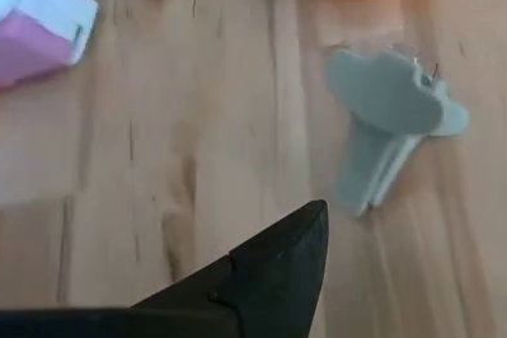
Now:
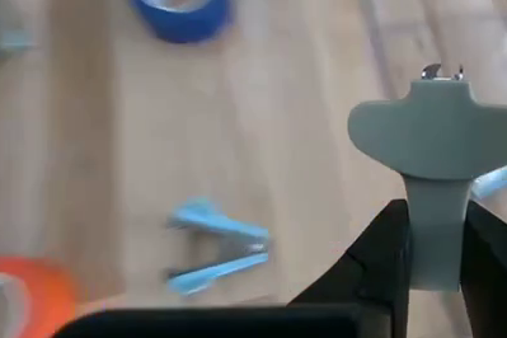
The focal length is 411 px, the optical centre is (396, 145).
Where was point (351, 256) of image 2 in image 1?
on the gripper
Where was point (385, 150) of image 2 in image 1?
moved
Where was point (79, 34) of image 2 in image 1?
out of view
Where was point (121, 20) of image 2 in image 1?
out of view
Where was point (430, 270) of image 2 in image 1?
moved
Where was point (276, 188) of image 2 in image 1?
out of view
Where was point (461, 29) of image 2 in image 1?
out of view
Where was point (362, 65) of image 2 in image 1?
out of view
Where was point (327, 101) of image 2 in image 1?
out of view
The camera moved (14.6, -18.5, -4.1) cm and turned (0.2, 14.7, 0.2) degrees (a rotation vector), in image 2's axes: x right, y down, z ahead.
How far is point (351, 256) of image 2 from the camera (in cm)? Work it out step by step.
In image 1: it moves with the camera, so can't triangulate
Depth by eye ≈ 7.3 cm
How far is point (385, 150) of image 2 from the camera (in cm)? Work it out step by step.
In image 1: it moved, so can't triangulate
Depth by eye ≈ 9.0 cm
